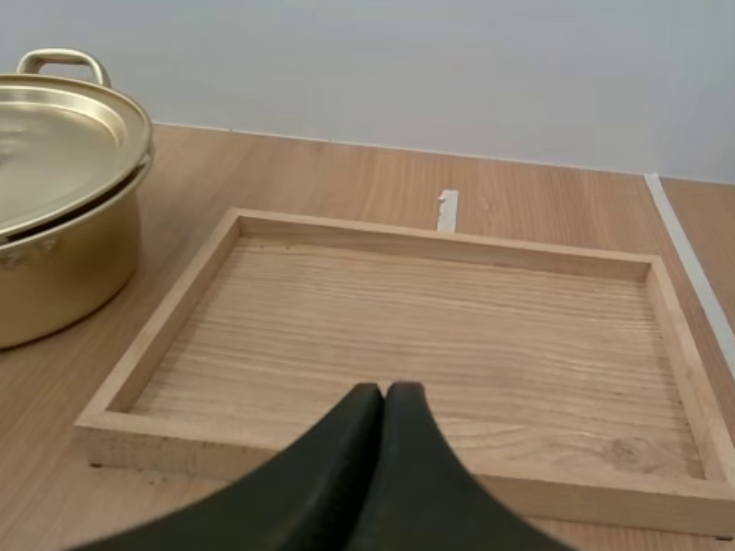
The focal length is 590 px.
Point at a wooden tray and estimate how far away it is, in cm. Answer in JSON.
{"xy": [551, 353], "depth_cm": 29.8}
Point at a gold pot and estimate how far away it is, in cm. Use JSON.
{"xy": [59, 162], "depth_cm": 28.1}
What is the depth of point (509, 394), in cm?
27.3
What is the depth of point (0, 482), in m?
0.225
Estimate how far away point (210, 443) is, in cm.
22.2
